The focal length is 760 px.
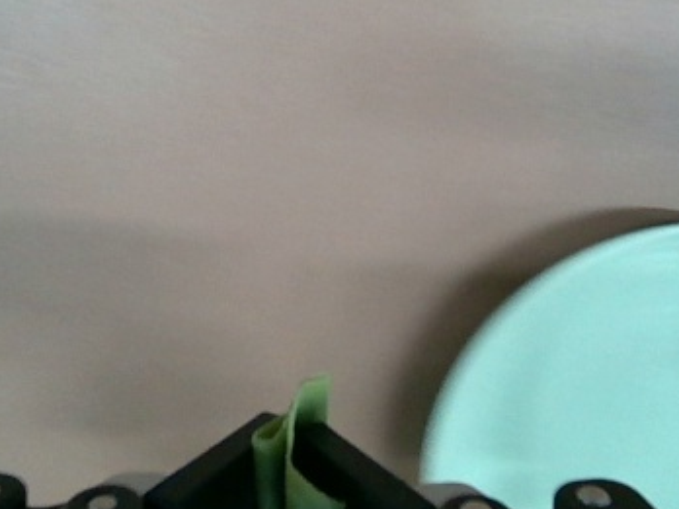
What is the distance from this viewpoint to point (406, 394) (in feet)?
0.99

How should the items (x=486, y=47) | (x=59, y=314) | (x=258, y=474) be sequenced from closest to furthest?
(x=258, y=474) < (x=486, y=47) < (x=59, y=314)

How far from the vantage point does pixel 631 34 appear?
26.4 centimetres

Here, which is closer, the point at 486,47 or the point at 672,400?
the point at 486,47

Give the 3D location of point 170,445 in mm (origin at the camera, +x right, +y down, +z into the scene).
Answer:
(-66, 75, 306)

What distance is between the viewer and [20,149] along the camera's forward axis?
27.2 cm

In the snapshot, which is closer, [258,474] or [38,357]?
[258,474]

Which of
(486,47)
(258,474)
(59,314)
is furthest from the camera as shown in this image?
(59,314)

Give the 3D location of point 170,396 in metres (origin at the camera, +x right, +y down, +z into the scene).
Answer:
(-0.065, 0.055, 0.300)

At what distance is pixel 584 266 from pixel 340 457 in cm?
16.2

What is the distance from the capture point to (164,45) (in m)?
0.26

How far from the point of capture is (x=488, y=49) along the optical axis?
26.5 cm

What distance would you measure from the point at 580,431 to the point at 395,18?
0.17 m

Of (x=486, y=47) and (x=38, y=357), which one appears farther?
(x=38, y=357)

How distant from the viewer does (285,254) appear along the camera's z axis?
0.28 m

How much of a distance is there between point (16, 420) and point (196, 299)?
8.7 cm

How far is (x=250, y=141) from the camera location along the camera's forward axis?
273 mm

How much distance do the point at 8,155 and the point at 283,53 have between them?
0.11 m

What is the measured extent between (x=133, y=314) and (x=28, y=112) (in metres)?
0.08

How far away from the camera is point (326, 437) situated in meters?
0.15

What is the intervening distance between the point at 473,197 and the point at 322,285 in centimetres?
6.5

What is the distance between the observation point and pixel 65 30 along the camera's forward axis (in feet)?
0.85

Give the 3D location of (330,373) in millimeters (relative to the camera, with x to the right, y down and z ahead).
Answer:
(-3, 45, 299)
